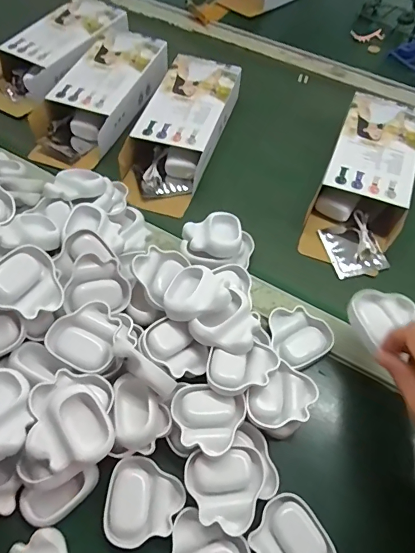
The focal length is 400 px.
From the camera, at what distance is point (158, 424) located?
1.128 feet

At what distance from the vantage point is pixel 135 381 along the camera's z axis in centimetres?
35.9

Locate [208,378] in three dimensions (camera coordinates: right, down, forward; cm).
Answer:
(0.1, 9.1, 35.7)

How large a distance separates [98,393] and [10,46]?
1.711ft

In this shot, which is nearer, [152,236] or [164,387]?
[164,387]

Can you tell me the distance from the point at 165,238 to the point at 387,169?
0.898ft

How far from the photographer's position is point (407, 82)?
65.2cm

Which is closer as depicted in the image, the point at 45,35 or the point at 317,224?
the point at 317,224

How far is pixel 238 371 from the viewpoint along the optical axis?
0.358 m

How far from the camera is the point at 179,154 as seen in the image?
1.656 feet

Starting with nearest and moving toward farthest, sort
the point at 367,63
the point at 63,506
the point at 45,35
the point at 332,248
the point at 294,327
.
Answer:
the point at 63,506
the point at 294,327
the point at 332,248
the point at 45,35
the point at 367,63

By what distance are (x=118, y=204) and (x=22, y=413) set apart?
0.257 meters

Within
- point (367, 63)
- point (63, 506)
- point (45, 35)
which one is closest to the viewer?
point (63, 506)

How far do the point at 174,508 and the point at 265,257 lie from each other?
31.7 cm

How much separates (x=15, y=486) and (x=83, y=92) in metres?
0.459

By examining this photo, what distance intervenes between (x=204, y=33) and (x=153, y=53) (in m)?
0.167

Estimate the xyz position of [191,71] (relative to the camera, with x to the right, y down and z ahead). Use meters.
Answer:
(-0.022, -0.284, 0.558)

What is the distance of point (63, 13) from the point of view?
61.3 centimetres

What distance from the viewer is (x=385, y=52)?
682 millimetres

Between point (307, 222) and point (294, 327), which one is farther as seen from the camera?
point (307, 222)

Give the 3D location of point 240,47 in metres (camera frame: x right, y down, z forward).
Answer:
(0.056, -0.383, 0.676)

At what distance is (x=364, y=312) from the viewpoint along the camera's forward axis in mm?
369

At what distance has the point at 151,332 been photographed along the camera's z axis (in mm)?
375
